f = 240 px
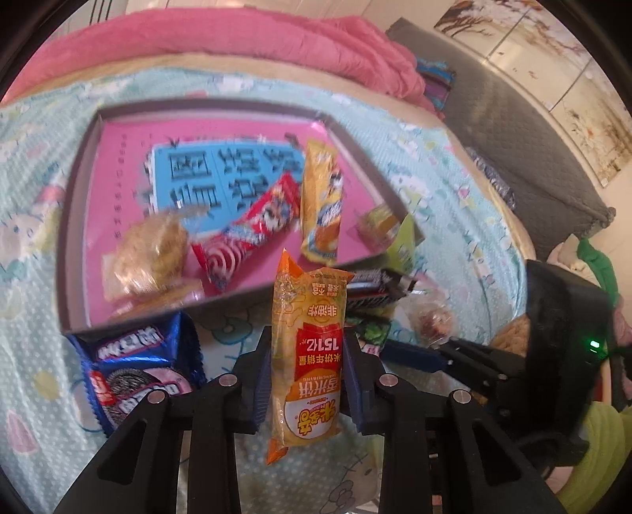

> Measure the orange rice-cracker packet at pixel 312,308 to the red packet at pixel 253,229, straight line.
approx. 7.4 cm
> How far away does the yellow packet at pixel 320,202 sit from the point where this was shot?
approx. 19.2 cm
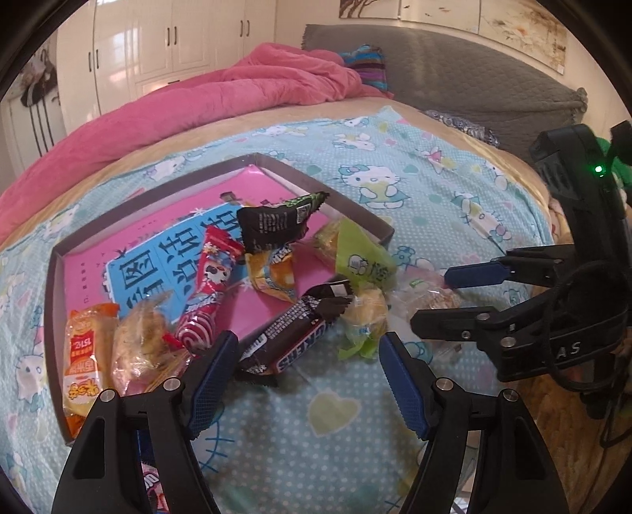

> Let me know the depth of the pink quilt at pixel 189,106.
approx. 47.0 cm
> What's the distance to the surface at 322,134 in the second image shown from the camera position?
approx. 44.2 cm
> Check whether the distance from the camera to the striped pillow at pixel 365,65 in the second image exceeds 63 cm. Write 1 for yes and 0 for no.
1
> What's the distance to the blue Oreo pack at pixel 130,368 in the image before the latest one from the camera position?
approx. 7.9 cm
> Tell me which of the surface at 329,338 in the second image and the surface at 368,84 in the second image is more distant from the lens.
the surface at 368,84 in the second image
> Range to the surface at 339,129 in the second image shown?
approx. 48.1 cm
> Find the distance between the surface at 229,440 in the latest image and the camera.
approx. 11.3 cm
